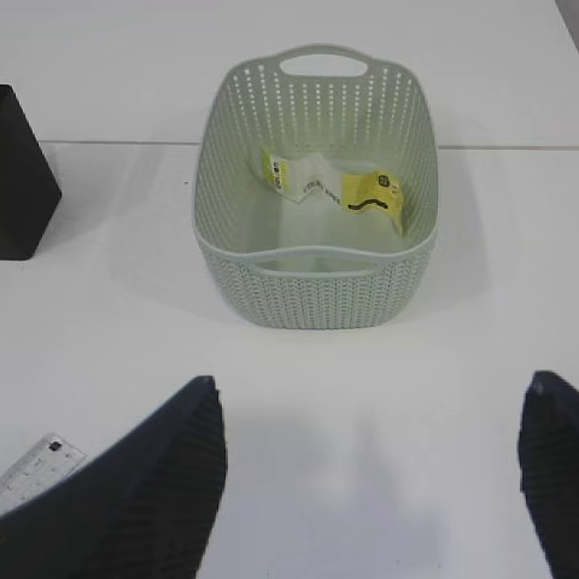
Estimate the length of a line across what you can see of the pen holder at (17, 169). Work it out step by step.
Real size ≈ 10.4 cm
Edges: (24, 115), (24, 259)
Apparent size = 259 − 115 = 144 px
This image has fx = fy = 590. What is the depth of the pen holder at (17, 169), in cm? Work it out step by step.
Distance = focal length × real size ÷ apparent size = 590 × 10.4 ÷ 144 = 42.6 cm
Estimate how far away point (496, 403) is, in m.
0.380
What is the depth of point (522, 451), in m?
0.119
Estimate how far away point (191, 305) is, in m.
0.423
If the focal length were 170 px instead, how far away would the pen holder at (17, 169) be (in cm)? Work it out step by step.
Distance = focal length × real size ÷ apparent size = 170 × 10.4 ÷ 144 = 12.3 cm
